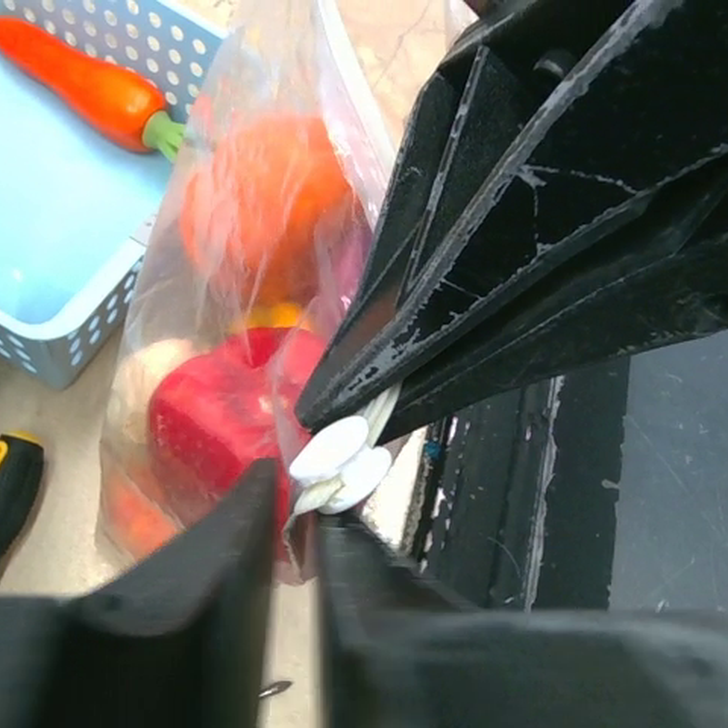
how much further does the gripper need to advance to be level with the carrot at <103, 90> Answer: 0.298 m
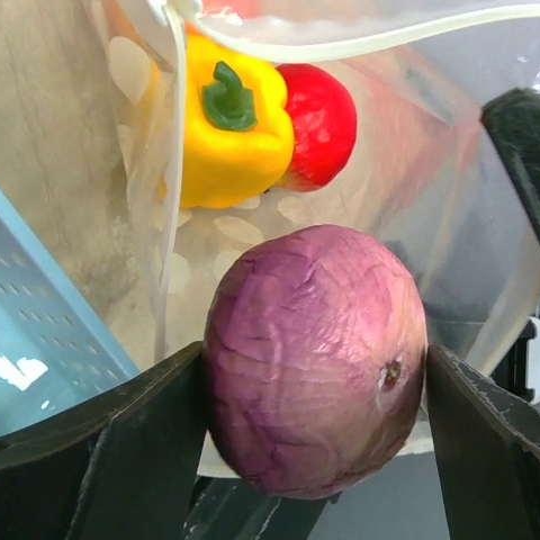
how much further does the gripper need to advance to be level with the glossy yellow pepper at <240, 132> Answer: 0.111 m
